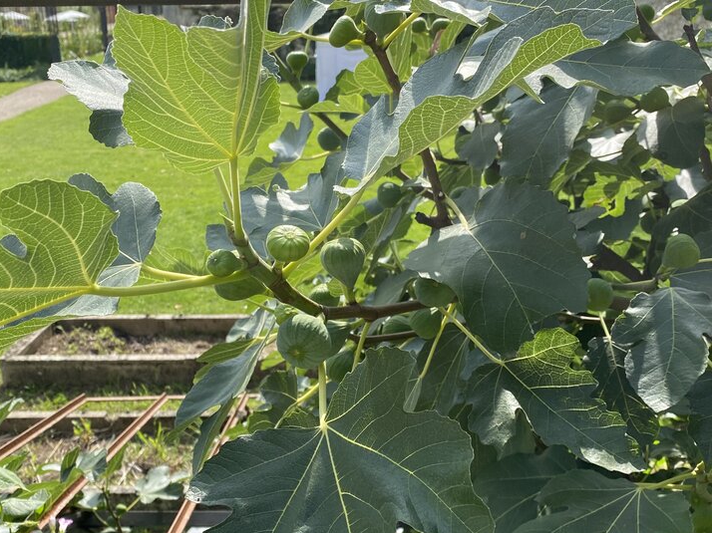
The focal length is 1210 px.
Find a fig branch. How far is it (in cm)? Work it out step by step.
Pixel: (426, 152)
Endpoints: (372, 31), (444, 226)
Apparent span = sqrt((444 - 372)**2 + (226 - 31)**2) = 208 px
Physical span ~ 18.4 cm
Distance = focal length * physical span / apparent span = 1210 * 18.4 / 208 = 107.0 cm
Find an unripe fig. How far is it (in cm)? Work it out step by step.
Pixel: (303, 341)
Endpoints: (285, 321), (322, 361)
Apparent span = sqrt((322 - 285)**2 + (361 - 321)**2) = 54 px
Physical span ~ 4.0 cm
Distance = focal length * physical span / apparent span = 1210 * 4.0 / 54 = 89.6 cm
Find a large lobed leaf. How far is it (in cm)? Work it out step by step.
Pixel: (457, 93)
Endpoints: (345, 162), (574, 15)
Apparent span = sqrt((574 - 345)**2 + (162 - 15)**2) = 272 px
Physical span ~ 18.7 cm
Distance = focal length * physical span / apparent span = 1210 * 18.7 / 272 = 83.2 cm
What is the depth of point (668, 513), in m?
0.95
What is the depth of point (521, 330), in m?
0.91
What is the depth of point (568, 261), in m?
0.92
